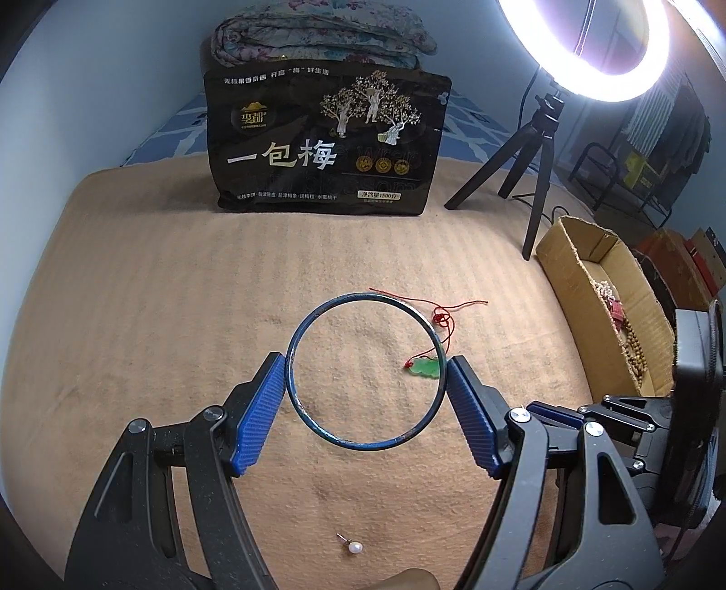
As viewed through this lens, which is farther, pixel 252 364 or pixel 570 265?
pixel 570 265

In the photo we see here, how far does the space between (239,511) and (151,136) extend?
2.288 feet

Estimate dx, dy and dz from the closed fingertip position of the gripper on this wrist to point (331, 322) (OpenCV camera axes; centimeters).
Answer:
(-2.5, -0.7, 8.5)

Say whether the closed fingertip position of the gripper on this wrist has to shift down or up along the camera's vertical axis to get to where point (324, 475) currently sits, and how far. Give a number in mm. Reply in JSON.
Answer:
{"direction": "down", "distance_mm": 85}

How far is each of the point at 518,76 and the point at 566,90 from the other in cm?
157.9

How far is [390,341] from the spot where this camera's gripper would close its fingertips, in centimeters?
8.5

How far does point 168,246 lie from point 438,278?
273mm

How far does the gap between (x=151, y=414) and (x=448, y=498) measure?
0.215m

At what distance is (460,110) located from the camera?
2.540ft

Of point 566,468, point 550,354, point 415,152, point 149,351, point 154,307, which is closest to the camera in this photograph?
point 566,468

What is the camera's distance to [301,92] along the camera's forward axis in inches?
8.23

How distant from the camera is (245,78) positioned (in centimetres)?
18.2

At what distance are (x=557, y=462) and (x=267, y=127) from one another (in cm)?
30.6

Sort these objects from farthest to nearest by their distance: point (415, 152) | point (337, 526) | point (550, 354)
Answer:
point (415, 152)
point (550, 354)
point (337, 526)

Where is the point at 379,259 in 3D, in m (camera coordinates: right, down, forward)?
(0.014, -0.025, 0.263)

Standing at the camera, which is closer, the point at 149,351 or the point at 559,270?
the point at 149,351

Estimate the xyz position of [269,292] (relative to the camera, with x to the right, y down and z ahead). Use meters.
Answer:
(-0.078, 0.005, 0.222)

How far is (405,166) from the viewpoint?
0.889 ft

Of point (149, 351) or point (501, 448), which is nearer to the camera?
point (501, 448)

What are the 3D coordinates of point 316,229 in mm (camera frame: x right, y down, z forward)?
(-48, -57, 275)

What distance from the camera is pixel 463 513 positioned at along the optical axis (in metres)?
0.135

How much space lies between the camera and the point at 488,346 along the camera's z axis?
222 millimetres

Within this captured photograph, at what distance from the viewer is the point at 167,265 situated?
218 millimetres

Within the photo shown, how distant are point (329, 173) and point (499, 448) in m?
0.270

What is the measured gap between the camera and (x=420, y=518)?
133 millimetres

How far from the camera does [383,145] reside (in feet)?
0.837

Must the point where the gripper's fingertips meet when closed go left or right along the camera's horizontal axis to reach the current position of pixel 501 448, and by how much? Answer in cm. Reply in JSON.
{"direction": "right", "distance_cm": 3.9}
